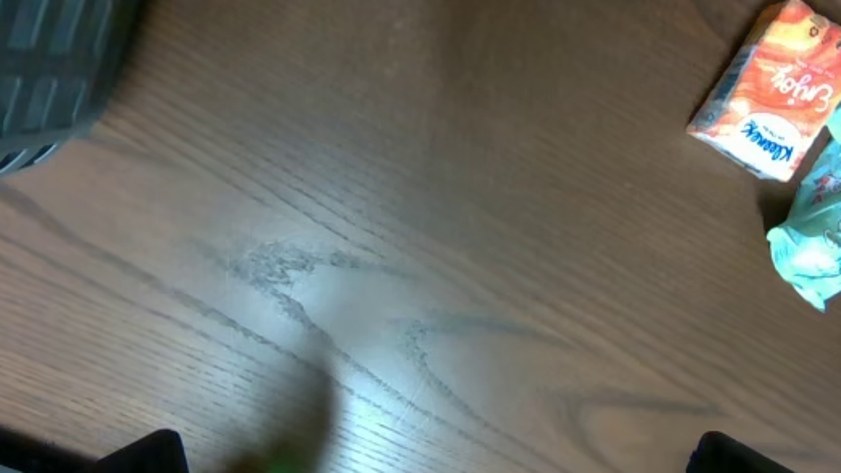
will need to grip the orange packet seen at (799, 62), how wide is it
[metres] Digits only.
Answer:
0.053
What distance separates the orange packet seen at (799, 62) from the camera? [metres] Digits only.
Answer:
0.252
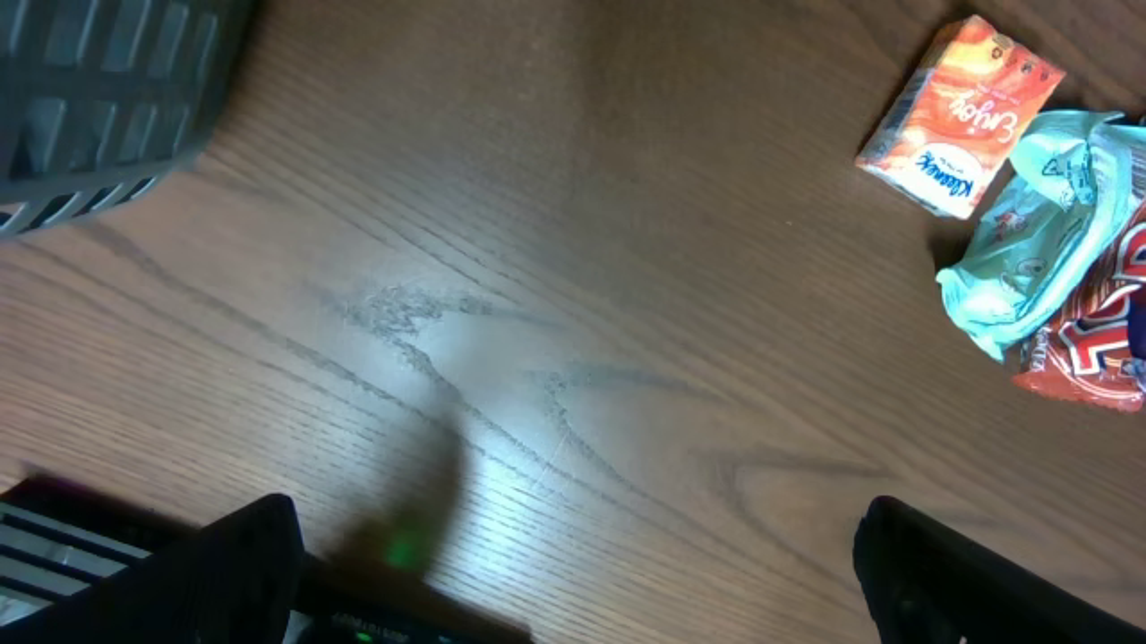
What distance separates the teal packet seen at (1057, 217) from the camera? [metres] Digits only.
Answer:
0.267
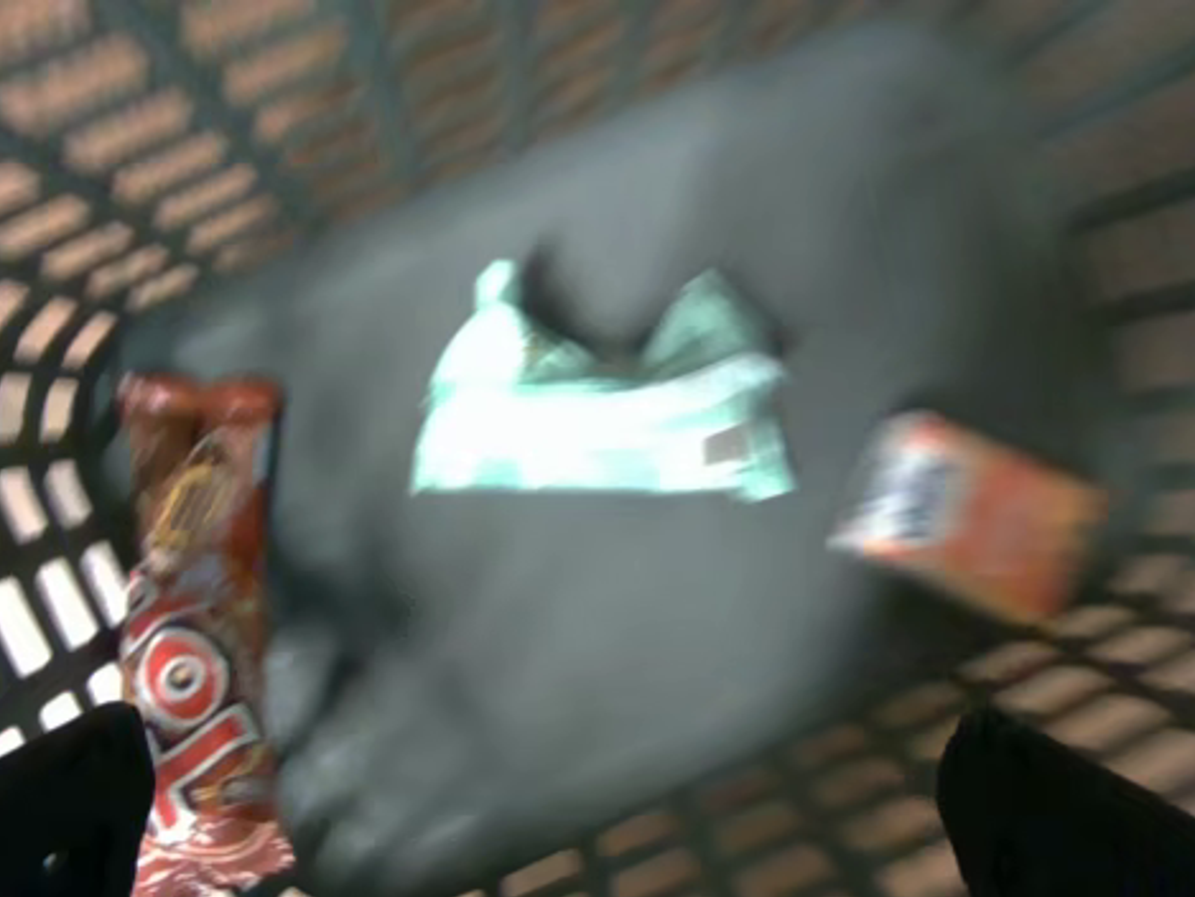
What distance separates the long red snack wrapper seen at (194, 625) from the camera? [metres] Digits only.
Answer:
0.247
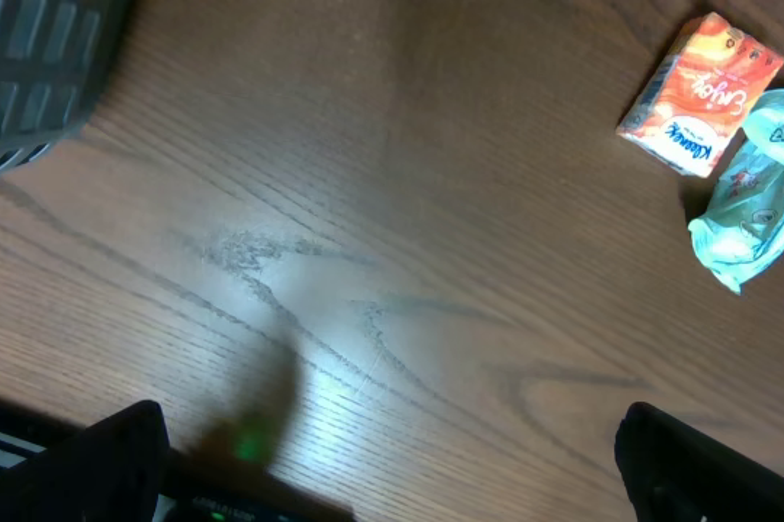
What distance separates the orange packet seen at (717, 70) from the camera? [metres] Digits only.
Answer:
0.252
